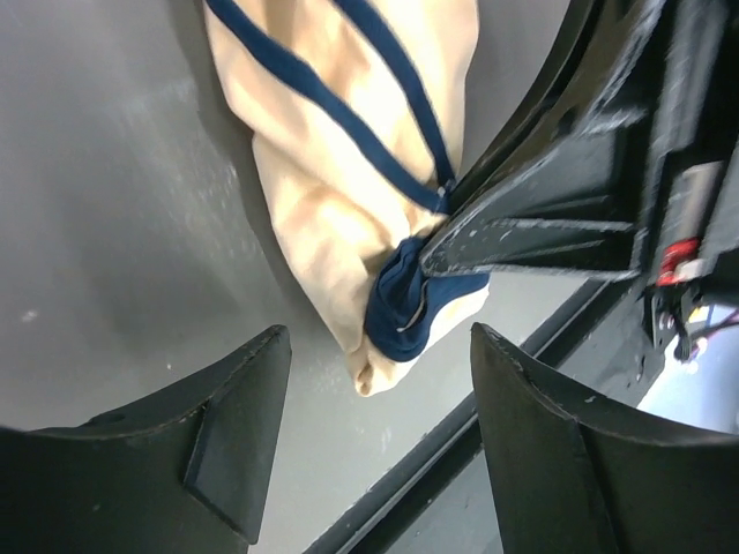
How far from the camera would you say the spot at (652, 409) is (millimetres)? about 408 millimetres
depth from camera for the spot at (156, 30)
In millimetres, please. about 124 millimetres
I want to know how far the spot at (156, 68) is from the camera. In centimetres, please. about 12.6 centimetres
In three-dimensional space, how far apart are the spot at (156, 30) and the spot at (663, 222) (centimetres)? about 15.9 centimetres
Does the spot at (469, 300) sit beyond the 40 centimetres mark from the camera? no
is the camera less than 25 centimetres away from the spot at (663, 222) yes
